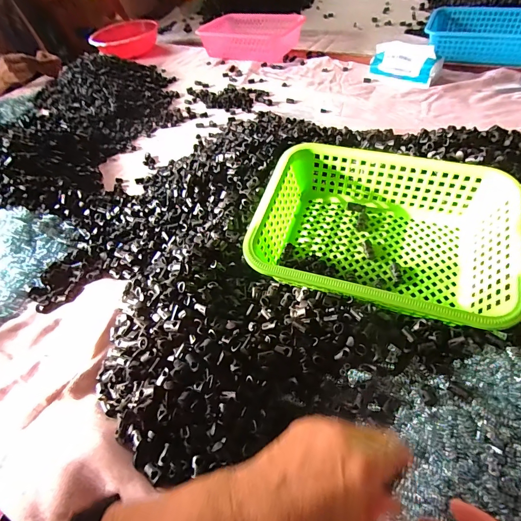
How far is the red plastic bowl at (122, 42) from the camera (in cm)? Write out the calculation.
Edges: (88, 41), (157, 34)
Physical size ≈ 25.3 cm
Apparent size = √((157 - 88)² + (41 - 34)²) = 69 px
Focal length ≈ 340 px
Distance from the camera = focal length · physical size / apparent size = 340 · 25.3 / 69 = 124.7 cm
